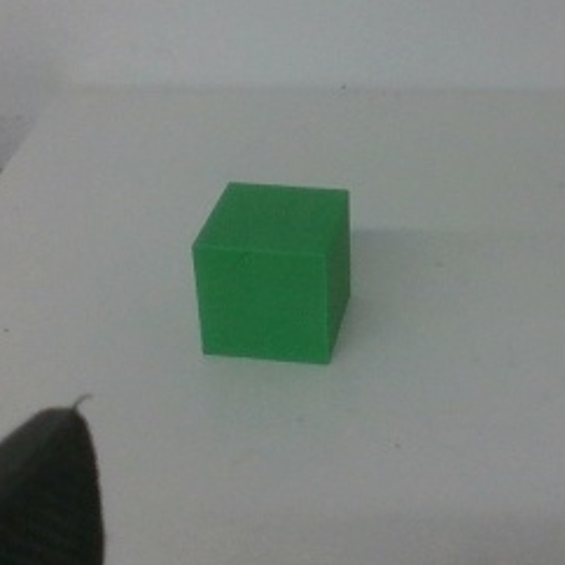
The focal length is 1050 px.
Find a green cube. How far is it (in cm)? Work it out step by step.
Position in the image: (274, 239)
Edge pixels: (264, 357), (276, 187)
Size in the image = √((276 − 264)² + (357 − 187)²) = 170 px
True size ≈ 6.7 cm
Distance from the camera = focal length × true size / size in the image = 1050 × 6.7 / 170 = 41.4 cm
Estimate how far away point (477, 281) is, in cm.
45.1
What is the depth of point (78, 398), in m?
0.385
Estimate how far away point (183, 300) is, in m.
0.439
